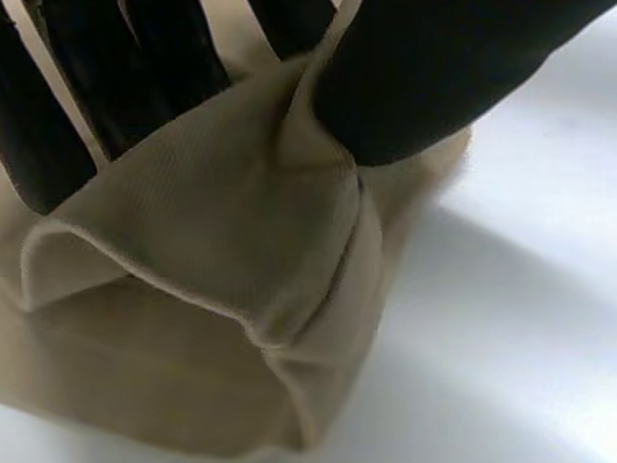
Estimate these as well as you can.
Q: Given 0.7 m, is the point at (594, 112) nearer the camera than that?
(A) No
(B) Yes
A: B
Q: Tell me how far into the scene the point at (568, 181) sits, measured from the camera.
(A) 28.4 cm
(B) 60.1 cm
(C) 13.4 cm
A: A
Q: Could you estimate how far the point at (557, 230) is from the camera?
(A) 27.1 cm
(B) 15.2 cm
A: A
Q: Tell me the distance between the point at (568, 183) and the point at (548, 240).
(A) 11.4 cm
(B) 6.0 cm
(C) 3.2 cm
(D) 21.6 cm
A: C
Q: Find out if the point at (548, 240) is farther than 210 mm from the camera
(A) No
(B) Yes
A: B
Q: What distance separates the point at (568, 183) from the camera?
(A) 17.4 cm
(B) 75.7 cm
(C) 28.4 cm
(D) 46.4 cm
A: C
